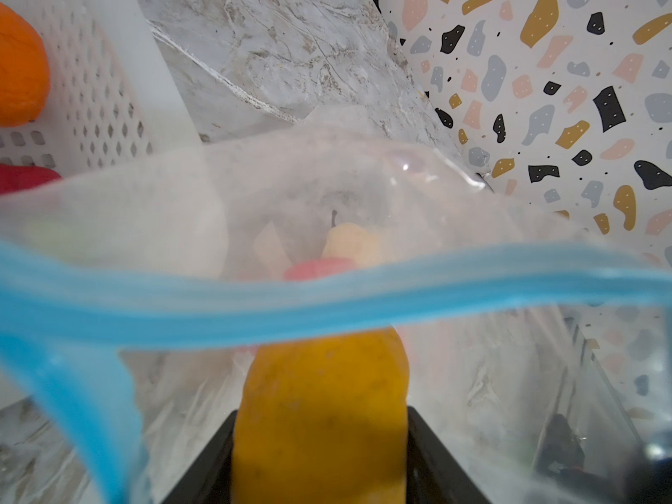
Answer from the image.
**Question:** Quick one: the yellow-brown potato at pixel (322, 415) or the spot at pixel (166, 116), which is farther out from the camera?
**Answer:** That would be the spot at pixel (166, 116).

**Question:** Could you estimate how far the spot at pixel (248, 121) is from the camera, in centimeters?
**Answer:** About 28.0 cm from the camera.

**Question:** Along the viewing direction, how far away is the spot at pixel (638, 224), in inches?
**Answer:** Its depth is about 18.3 in.

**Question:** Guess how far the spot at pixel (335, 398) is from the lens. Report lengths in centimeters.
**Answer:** 7.0 cm or so.

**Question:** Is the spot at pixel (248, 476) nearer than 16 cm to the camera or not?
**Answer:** Yes.

